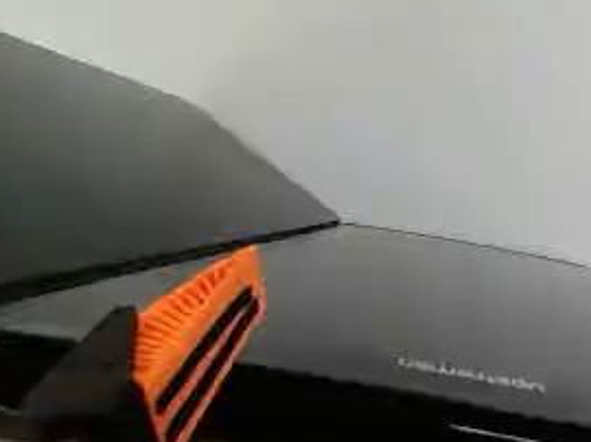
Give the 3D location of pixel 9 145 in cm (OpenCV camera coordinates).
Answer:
(-19.8, -5.9, 45.2)

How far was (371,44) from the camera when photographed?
0.98 metres

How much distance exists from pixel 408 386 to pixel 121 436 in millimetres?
121

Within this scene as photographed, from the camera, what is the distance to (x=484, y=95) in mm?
916

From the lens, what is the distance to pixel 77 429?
0.428ft

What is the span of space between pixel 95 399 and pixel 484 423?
0.14 m

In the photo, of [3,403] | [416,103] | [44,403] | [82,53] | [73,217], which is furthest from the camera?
[82,53]

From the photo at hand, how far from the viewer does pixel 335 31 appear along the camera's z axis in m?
1.01

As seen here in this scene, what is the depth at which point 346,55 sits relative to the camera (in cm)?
100.0

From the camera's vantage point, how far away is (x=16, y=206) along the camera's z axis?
38.2 cm

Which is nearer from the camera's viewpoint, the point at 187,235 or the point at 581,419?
the point at 581,419

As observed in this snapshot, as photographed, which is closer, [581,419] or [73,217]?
[581,419]

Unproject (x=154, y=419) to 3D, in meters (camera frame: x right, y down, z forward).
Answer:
(-0.030, 0.044, 0.143)

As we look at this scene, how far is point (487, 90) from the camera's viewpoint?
3.000 feet

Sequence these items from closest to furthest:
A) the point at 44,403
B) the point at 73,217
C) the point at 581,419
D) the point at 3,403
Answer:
the point at 44,403, the point at 581,419, the point at 3,403, the point at 73,217

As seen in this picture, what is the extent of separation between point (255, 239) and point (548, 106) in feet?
2.03

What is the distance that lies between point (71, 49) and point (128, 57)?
0.12 m

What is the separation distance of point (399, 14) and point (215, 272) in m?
0.92

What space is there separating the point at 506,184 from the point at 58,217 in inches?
28.96

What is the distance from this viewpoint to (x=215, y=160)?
0.79 m

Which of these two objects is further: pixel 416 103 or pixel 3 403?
pixel 416 103

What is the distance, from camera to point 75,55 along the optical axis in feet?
3.83

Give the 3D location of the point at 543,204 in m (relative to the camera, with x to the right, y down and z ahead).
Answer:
(0.449, -0.022, 0.889)
